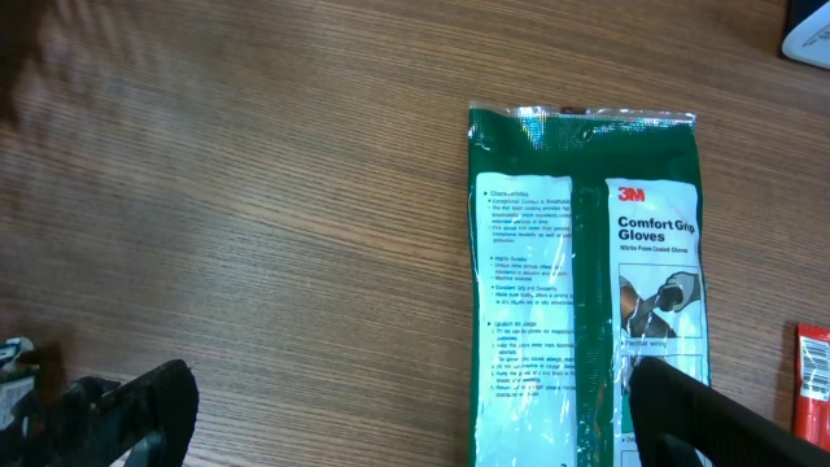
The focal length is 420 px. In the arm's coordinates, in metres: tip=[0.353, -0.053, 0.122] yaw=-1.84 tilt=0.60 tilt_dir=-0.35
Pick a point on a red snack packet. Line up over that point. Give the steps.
Red snack packet: pixel (811, 423)
Where the gripper would land: (400, 332)
Offset right in the picture ≈ 0.225 m
Offset up in the picture ≈ -0.048 m
Picture right, in the arm's axes = (cos(yaw), sin(yaw)) = (cos(-1.84), sin(-1.84)) = (-0.266, -0.964)
Picture up, in the arm's axes = (-sin(yaw), cos(yaw)) = (0.964, -0.266)
Move = offset right · picture right + offset up · picture up = 0.225 · (-0.266, -0.964) + (-0.048) · (0.964, -0.266) = (-0.106, -0.204) m
Target = tip + move = (0.353, -0.053) + (-0.106, -0.204) = (0.247, -0.257) m
Length of the move = √((-0.106)² + (-0.204)²) = 0.230 m
Lined up before the move (within 0.02 m)? 0.230 ≥ 0.02, so no
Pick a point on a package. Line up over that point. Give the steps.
Package: pixel (586, 206)
Where the gripper would land: (400, 332)
Offset right in the picture ≈ 0.100 m
Offset up in the picture ≈ 0.068 m
Picture right, in the arm's axes = (cos(yaw), sin(yaw)) = (cos(-1.84), sin(-1.84)) = (-0.266, -0.964)
Picture up, in the arm's axes = (-sin(yaw), cos(yaw)) = (0.964, -0.266)
Move = offset right · picture right + offset up · picture up = 0.100 · (-0.266, -0.964) + 0.068 · (0.964, -0.266) = (0.039, -0.114) m
Target = tip + move = (0.353, -0.053) + (0.039, -0.114) = (0.392, -0.167) m
Length of the move = √(0.039² + (-0.114)²) = 0.120 m
Lined up before the move (within 0.02 m)? 0.120 ≥ 0.02, so no
